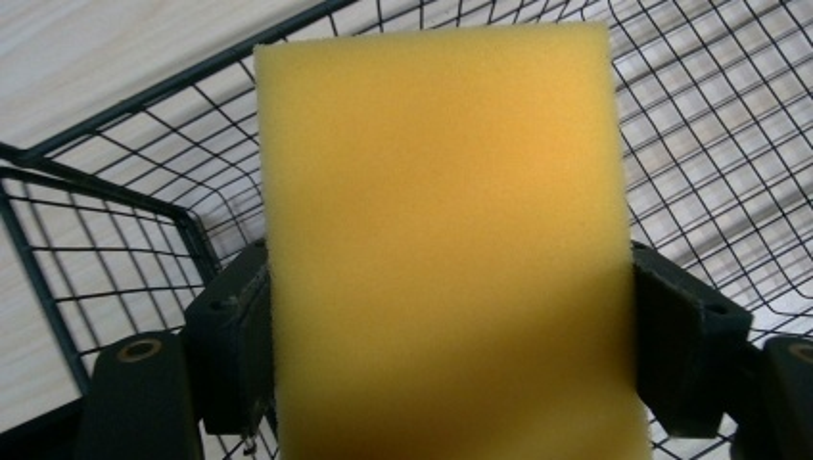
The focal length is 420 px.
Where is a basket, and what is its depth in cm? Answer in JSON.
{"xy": [131, 202], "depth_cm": 13.6}
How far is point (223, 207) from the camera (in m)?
0.169
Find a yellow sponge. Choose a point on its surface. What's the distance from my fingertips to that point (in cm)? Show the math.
Where the fingertips would meet: at (442, 257), depth ≈ 11.4 cm
Yellow sponge: at (443, 183), depth ≈ 7.6 cm
Ahead = object depth - fingertip depth = 7.6 - 11.4 = -3.8 cm
Right of the fingertips ≈ -0.3 cm
Down from the fingertips ≈ -1.6 cm
Total distance = √(ahead² + right² + down²) = √((-3.8)² + (-0.3)² + (-1.6)²) = 4.1 cm
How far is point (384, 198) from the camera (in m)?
0.075
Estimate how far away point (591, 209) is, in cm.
7.7
